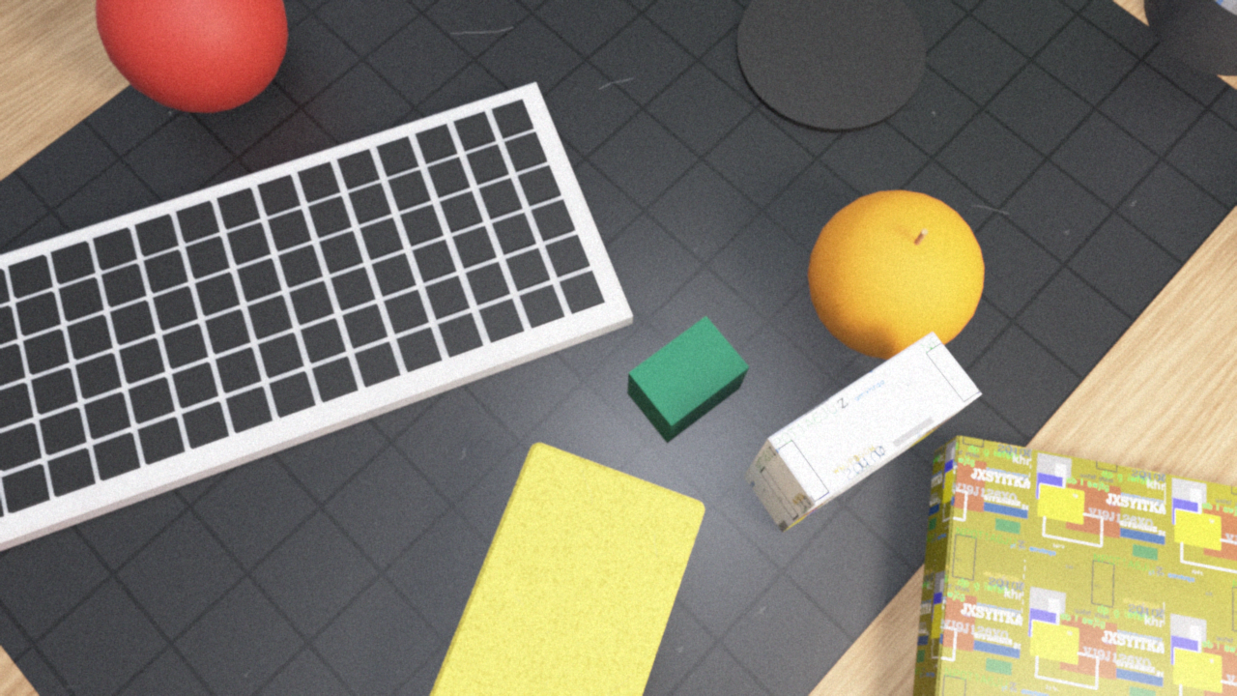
### Need depth of the keyboard at (289, 307) from the camera. Give it in centimetres. Number only.
43.4

### i need the depth for the coaster at (831, 60)
Give it in centimetres. Number only.
48.9

### Of the spot at pixel (289, 269) and the box at (858, 430), which lies nearer to the camera?
box at (858, 430)

### What distance is the block at (686, 379) from the camera at in centimetres? Number only.
40.6

### Depth to the spot at pixel (498, 247), please. Give it in centimetres. Number only.
44.4

